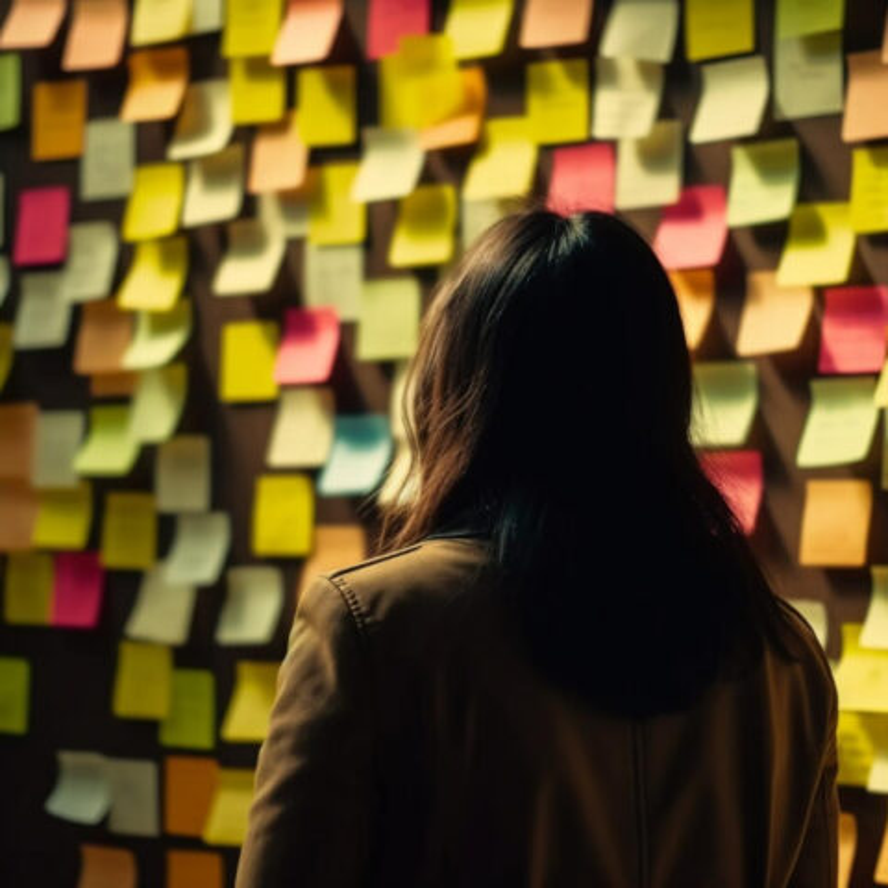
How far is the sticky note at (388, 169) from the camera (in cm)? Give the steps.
Edge pixels: (380, 127), (380, 201)
Real size ~ 7.3 cm
Size in the image = 201 - 127 = 74 px
Focal length ~ 3560 px
Depth = focal length * real size / size in the image = 3560 * 7.3 / 74 = 351.2 cm
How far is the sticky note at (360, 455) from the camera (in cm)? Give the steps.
Edge pixels: (355, 414), (355, 497)
Real size ~ 8.1 cm
Size in the image = 497 - 414 = 83 px
Depth = focal length * real size / size in the image = 3560 * 8.1 / 83 = 347.4 cm
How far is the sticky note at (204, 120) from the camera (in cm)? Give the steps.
Edge pixels: (220, 79), (194, 158)
Real size ~ 8.4 cm
Size in the image = sqrt((220 - 194)**2 + (158 - 79)**2) = 83 px
Depth = focal length * real size / size in the image = 3560 * 8.4 / 83 = 360.3 cm
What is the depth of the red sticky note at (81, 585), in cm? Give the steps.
Edge pixels: (77, 552), (77, 628)
Real size ~ 7.8 cm
Size in the image = 628 - 552 = 76 px
Depth = focal length * real size / size in the image = 3560 * 7.8 / 76 = 365.4 cm
